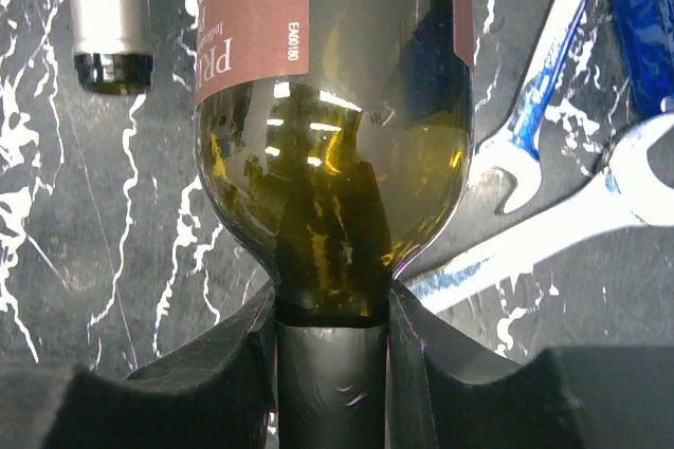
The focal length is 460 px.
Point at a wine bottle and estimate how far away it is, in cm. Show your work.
Pixel: (110, 4)
Edges: (73, 32), (149, 29)
Size in the image = sqrt((149 - 73)**2 + (32 - 29)**2) = 76 px
Physical size ~ 2.6 cm
Depth = focal length * physical size / size in the image = 460 * 2.6 / 76 = 15.7 cm
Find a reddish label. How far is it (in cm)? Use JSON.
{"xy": [254, 5], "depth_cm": 9.4}
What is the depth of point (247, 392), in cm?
8.3
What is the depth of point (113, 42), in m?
0.16
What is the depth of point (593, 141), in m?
0.20
